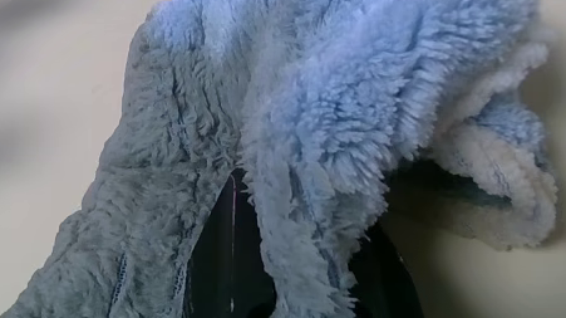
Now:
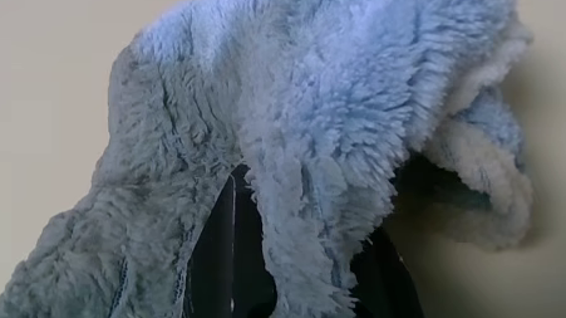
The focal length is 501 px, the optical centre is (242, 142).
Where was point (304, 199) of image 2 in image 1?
moved
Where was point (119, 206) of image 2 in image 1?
moved
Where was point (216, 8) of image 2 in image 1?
moved
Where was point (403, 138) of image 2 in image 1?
moved
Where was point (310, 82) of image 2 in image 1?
moved
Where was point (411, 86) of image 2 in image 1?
moved
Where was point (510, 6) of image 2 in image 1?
moved
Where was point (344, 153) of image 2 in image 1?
moved
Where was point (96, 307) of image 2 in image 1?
moved
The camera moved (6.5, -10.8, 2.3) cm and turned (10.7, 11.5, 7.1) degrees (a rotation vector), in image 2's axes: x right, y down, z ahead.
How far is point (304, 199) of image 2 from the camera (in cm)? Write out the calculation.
In image 1: it moved, so can't triangulate
Estimated depth ≈ 8.7 cm
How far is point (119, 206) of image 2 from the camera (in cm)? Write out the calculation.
In image 1: it moved, so can't triangulate
Estimated depth ≈ 12.6 cm
